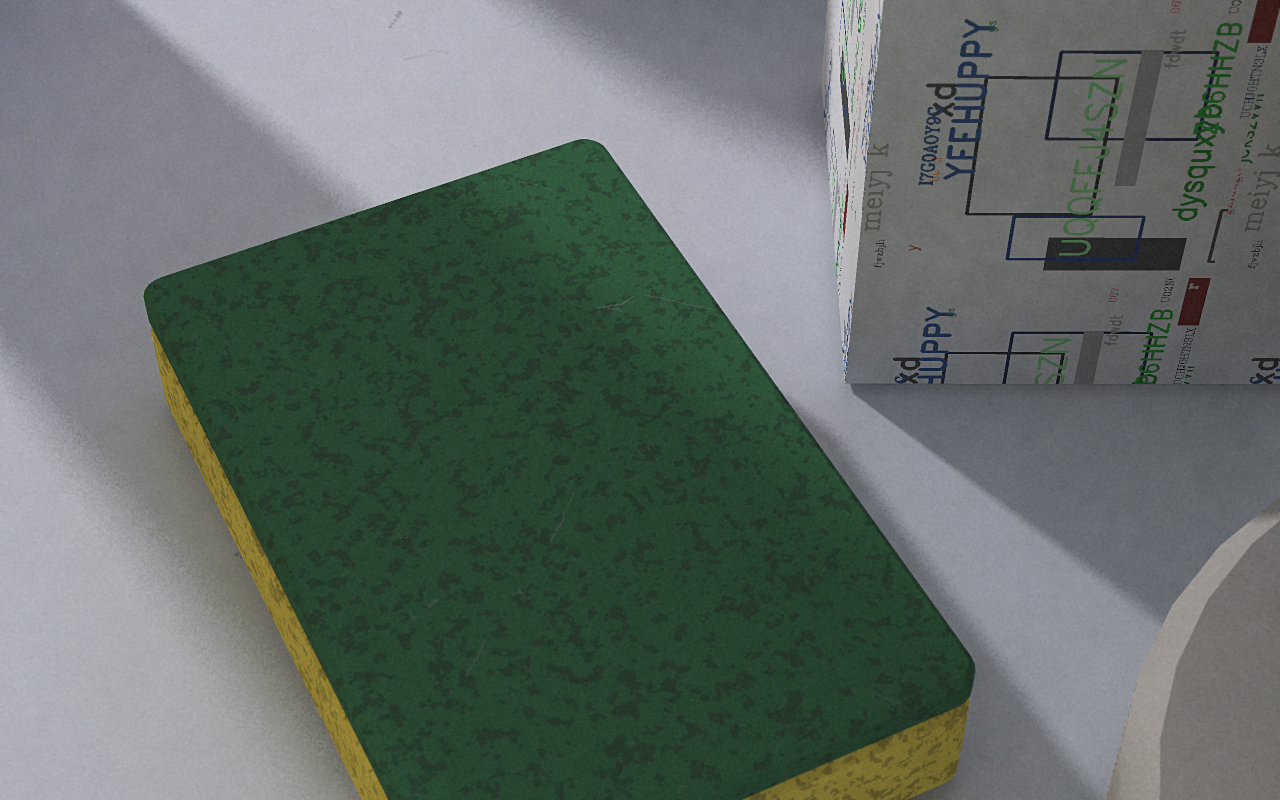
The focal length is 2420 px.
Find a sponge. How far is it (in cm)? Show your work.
Location: (548, 509)
Edge pixels: (292, 658), (794, 411)
Size in pixels = √((794 - 292)² + (658 - 411)²) = 559 px
Physical size ≈ 7.6 cm
Depth = focal length · physical size / size in pixels = 2420 · 7.6 / 559 = 32.9 cm
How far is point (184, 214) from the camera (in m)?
0.394
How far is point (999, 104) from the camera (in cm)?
32.7
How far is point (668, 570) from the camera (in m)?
0.314
